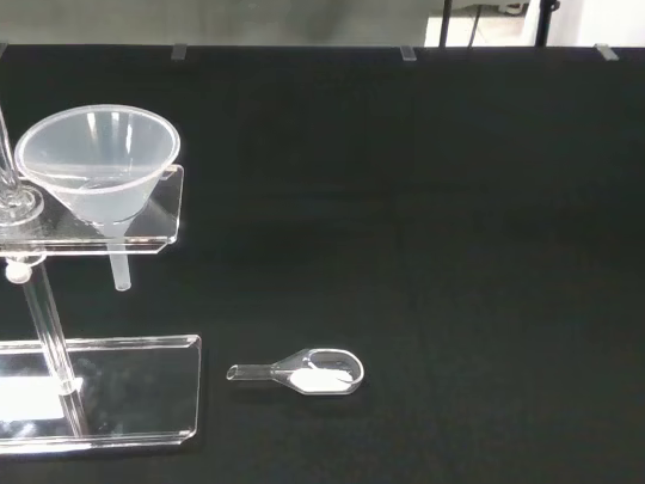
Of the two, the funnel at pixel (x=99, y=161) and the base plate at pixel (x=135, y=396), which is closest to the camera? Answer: That would be the funnel.
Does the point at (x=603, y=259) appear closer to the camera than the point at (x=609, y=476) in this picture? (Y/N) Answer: N.
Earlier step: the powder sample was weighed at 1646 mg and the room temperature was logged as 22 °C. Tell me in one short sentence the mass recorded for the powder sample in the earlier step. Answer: The powder sample was weighed at 1646 mg.
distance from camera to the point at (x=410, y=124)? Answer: It's about 87.4 cm away.
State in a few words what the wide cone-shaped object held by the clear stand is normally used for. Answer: Pouring liquids into narrow openings
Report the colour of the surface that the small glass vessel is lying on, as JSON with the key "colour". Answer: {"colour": "black"}
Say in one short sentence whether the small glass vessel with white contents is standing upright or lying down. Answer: It is lying down on its side.
